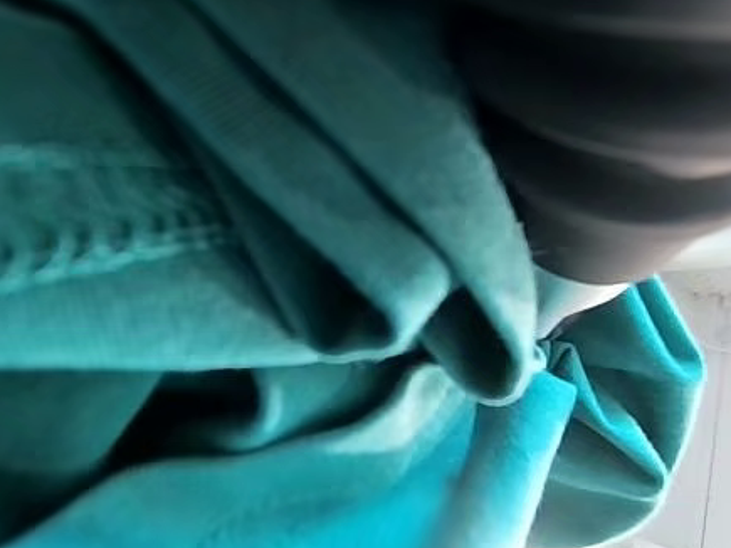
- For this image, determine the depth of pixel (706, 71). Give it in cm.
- Pixel (706, 71) sits about 6.6 cm away.
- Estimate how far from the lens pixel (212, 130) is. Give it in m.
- Approximately 0.069 m.
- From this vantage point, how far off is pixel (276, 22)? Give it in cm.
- I'd estimate 6.9 cm.
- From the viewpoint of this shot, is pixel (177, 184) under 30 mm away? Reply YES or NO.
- NO
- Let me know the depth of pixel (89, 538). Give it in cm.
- Estimated at 6.8 cm.
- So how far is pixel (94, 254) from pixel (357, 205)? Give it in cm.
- It's about 3.3 cm.
